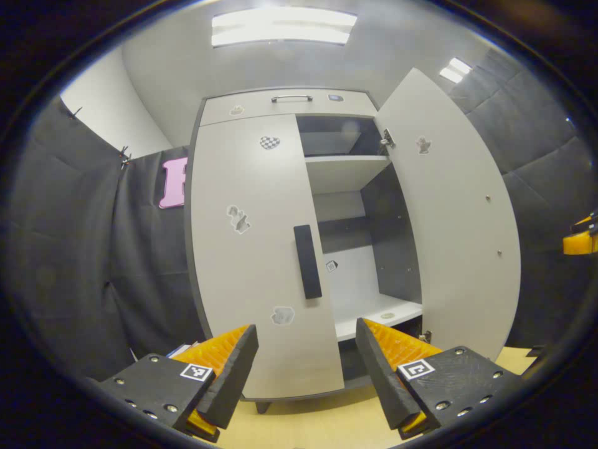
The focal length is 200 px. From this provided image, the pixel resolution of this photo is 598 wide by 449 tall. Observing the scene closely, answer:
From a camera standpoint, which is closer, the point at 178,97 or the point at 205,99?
the point at 205,99

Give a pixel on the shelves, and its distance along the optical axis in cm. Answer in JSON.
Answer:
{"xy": [346, 171], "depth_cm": 54.6}

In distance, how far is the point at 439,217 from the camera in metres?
0.337

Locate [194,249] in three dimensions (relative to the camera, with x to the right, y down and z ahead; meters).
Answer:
(-0.213, 0.056, 0.362)

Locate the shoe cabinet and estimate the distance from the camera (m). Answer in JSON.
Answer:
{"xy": [286, 102], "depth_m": 0.448}

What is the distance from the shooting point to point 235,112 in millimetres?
446

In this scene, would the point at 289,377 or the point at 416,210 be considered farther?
the point at 416,210

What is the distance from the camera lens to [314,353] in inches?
12.24

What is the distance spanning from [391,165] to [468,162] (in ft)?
0.896

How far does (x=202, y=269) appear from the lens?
1.158 feet

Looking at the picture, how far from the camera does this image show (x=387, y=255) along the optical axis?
23.32 inches

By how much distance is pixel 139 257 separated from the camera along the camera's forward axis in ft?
2.591

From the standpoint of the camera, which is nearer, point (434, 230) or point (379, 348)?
point (379, 348)

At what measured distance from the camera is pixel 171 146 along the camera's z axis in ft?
7.812

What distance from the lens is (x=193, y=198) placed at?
388 millimetres

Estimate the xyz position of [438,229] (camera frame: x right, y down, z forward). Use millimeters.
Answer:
(291, 11, 342)

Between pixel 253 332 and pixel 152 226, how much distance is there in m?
1.045

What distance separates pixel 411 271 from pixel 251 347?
49.6 centimetres

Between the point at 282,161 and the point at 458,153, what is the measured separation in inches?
13.92
